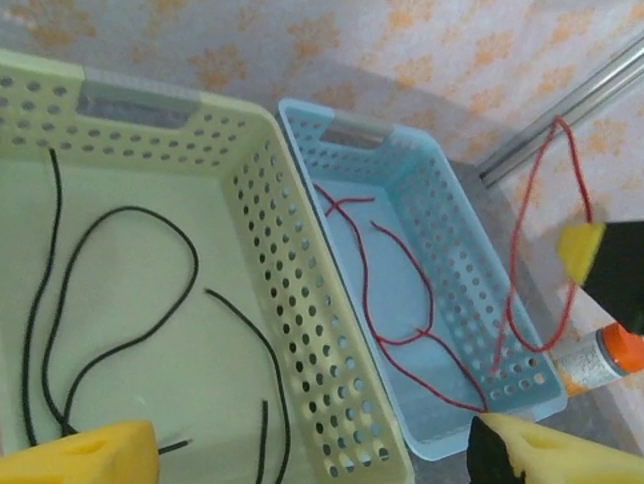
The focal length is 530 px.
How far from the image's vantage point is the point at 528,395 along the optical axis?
1.537 feet

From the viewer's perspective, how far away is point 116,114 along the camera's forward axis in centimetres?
35.2

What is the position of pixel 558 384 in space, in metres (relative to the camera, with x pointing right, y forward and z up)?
(0.201, 0.450, -0.122)

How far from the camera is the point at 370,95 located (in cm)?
59.3

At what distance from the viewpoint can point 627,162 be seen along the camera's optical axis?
691 mm

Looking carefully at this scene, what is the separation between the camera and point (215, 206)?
0.432m

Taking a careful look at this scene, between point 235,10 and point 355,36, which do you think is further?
point 355,36

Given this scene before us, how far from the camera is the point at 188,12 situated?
1.391 ft

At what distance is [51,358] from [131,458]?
0.249 meters

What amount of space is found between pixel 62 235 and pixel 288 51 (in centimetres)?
27.5

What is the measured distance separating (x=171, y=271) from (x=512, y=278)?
469 millimetres

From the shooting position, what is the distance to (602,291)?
10.32 inches

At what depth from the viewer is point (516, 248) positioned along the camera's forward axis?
0.731 metres

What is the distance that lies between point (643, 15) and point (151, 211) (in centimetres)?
60.4

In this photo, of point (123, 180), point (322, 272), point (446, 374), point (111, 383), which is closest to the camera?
point (111, 383)

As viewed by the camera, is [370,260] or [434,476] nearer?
[434,476]

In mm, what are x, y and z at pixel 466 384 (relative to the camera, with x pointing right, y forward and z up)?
(138, 506, -137)

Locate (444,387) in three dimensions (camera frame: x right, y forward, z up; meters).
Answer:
(0.113, 0.486, -0.135)

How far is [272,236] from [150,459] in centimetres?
31.4

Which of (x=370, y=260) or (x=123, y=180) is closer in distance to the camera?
(x=123, y=180)

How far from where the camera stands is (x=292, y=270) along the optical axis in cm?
38.3

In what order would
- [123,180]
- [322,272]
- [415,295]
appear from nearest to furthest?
[322,272]
[123,180]
[415,295]

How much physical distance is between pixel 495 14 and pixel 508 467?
1.844 feet
